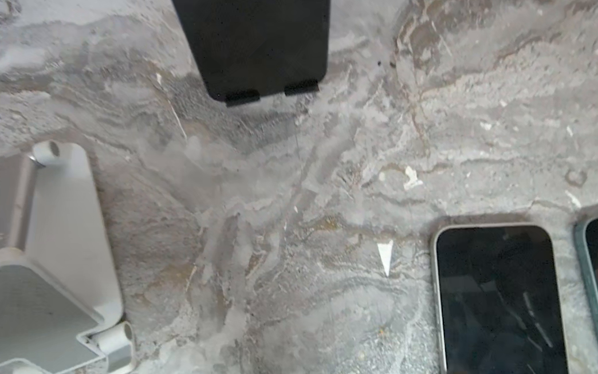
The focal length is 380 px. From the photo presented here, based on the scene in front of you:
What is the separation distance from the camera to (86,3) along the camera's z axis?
0.27m

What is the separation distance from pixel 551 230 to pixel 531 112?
0.07 metres

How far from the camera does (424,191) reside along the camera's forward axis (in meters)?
0.25

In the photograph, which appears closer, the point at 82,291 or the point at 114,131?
the point at 82,291

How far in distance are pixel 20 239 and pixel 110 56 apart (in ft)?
0.42

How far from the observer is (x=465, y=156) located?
0.25 m

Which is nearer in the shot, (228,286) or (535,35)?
(228,286)

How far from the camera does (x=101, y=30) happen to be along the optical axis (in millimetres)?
263

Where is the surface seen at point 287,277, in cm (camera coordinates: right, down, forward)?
(-0.8, 5.2, 23.9)

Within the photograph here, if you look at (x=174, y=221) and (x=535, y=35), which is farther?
(x=535, y=35)

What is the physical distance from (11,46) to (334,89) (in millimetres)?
225

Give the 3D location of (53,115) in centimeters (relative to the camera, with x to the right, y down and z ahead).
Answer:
(-16.5, -4.5, 25.3)

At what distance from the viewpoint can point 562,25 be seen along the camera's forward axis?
26.7 cm

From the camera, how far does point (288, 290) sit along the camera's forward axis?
238 millimetres

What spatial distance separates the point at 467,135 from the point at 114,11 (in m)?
0.25

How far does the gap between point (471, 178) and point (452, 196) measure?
17 mm

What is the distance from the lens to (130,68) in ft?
0.85

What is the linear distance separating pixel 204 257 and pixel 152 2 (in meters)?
0.17

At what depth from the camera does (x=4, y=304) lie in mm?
172

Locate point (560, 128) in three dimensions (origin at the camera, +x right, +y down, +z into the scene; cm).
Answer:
(17.2, -3.6, 25.6)

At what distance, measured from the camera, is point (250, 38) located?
192 millimetres
